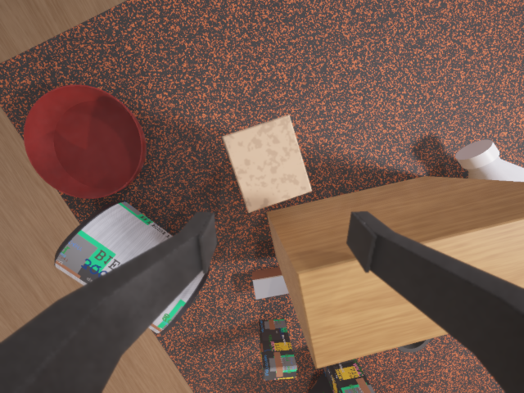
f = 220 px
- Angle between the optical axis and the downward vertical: 9°
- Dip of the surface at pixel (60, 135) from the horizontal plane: 0°
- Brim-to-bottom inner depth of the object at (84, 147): 2.3 cm
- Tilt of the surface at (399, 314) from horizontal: 0°
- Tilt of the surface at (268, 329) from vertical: 0°
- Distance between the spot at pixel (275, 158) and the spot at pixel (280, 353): 20.4 cm
